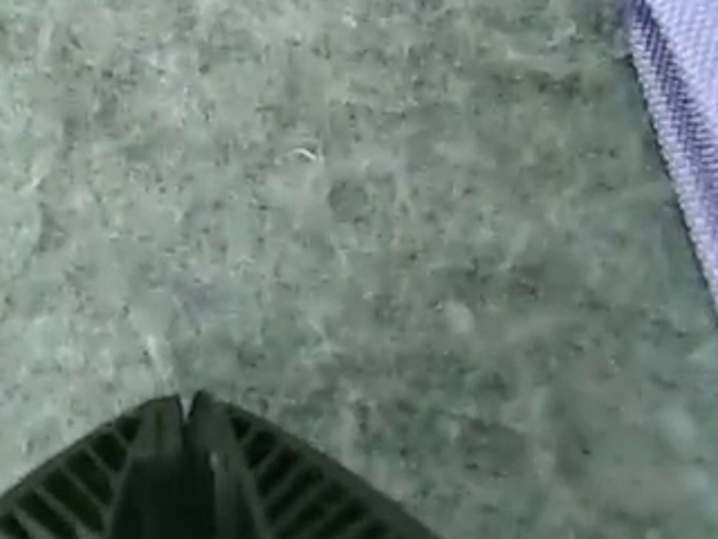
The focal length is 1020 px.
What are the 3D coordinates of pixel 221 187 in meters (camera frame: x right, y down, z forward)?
(-0.021, -0.013, 0.157)

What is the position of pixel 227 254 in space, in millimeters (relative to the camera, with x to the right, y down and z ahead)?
(-20, -2, 156)

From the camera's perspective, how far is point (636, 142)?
16.9 cm

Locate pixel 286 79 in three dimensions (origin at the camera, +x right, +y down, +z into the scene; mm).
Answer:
(-11, -30, 161)

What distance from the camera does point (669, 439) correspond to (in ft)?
0.530

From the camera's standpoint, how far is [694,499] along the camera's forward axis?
16.1cm

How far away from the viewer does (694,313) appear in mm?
165

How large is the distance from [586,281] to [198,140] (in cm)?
6.4

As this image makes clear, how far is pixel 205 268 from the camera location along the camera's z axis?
0.508 feet

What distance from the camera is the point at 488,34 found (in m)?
0.168

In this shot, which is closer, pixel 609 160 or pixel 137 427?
pixel 137 427

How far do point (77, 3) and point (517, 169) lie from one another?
74mm

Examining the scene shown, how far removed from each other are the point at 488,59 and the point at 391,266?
0.038 metres

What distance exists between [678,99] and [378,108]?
46 mm

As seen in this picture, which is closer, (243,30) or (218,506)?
(218,506)

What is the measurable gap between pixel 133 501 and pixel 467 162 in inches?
3.07

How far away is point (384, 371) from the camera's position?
0.157 meters

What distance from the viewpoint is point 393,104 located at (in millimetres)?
163

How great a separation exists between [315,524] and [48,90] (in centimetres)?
8.4

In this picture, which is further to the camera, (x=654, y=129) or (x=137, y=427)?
(x=654, y=129)

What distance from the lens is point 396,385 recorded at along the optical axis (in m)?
0.156
